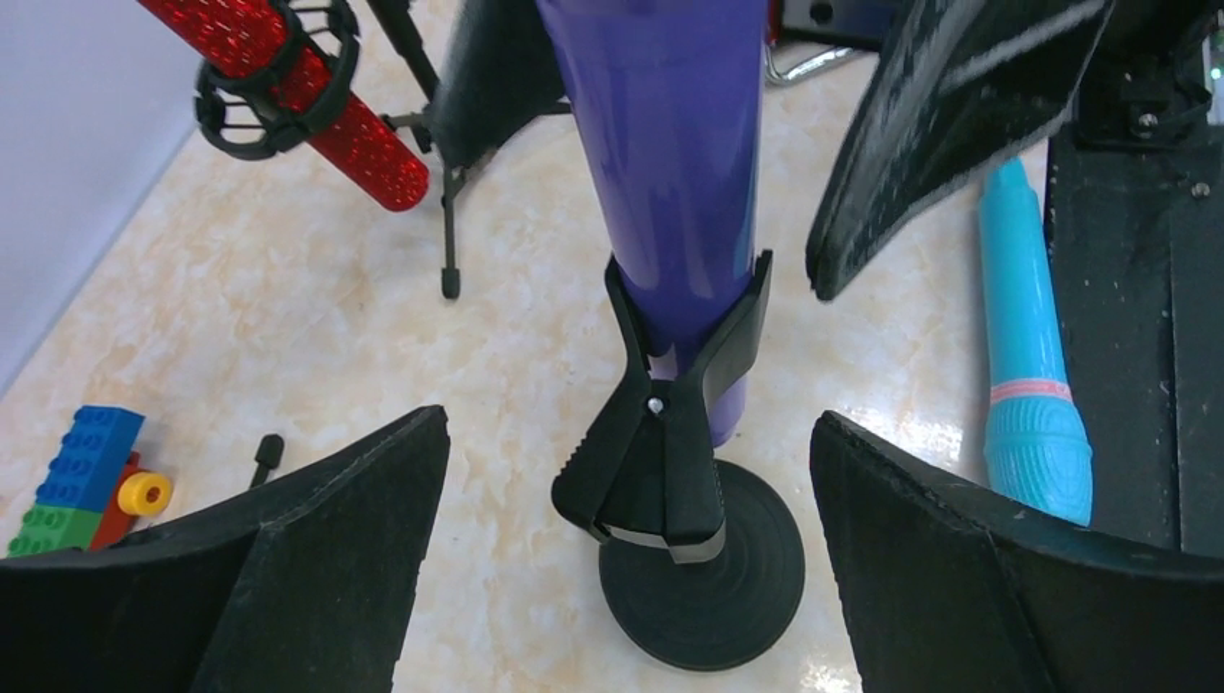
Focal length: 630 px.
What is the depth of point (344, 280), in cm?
47.0
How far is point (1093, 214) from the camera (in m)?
0.385
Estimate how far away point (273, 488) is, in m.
0.096
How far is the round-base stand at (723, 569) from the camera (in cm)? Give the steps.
Physical size ~ 10.5 cm
Edges: (629, 638), (793, 519)
Size in pixels = sqrt((793 - 629)**2 + (638 - 519)**2) = 203 px
Distance from the camera = focal length * physical size / size in pixels = 630 * 10.5 / 203 = 32.6 cm
